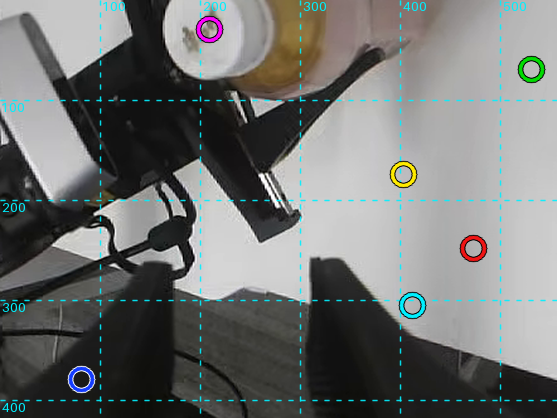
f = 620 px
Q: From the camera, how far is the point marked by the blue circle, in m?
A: 0.078
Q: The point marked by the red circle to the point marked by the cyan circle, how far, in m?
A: 0.060
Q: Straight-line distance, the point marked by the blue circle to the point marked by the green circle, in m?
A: 0.332
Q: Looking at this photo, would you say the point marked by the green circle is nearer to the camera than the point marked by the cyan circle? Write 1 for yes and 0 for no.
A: 1
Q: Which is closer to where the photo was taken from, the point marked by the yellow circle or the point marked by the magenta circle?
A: point marked by the magenta circle
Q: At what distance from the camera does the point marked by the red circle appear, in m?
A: 0.385
